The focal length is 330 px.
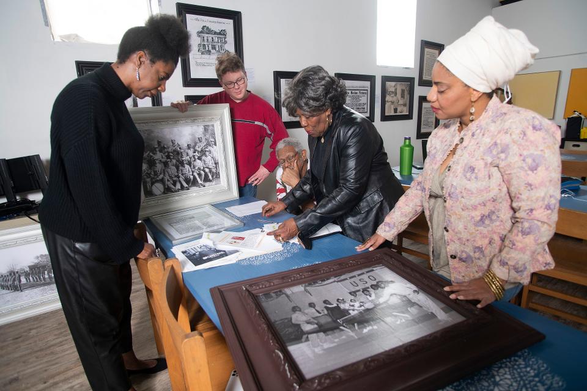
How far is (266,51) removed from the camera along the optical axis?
10.1ft

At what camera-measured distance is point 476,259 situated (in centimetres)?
108

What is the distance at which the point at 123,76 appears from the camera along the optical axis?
1.23 metres

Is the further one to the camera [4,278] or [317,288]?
[4,278]

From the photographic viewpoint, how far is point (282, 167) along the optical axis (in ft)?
8.06

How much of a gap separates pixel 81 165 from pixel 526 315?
1.39 meters

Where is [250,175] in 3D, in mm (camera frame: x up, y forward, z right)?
(151, 2510, -327)

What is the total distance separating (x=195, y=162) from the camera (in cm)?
203

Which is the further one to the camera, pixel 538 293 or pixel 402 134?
pixel 402 134

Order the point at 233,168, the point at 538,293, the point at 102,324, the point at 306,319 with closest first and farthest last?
the point at 306,319 → the point at 102,324 → the point at 233,168 → the point at 538,293

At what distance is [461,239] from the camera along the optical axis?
3.55ft

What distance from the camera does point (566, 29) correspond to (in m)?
4.54

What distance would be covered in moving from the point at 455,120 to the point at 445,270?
56 cm

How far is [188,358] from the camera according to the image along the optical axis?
2.14 feet

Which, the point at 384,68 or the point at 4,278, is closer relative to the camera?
the point at 4,278

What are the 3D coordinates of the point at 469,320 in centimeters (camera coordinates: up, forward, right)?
(-30, 79, 42)

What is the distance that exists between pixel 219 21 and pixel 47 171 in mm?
1773

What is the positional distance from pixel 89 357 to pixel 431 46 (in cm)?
495

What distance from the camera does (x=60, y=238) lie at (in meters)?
1.23

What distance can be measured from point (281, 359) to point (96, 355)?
1083mm

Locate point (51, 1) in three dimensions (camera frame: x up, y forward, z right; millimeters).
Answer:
(1314, 2236, -1637)

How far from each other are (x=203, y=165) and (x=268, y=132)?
690 millimetres

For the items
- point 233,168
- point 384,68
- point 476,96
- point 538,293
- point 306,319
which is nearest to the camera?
point 306,319
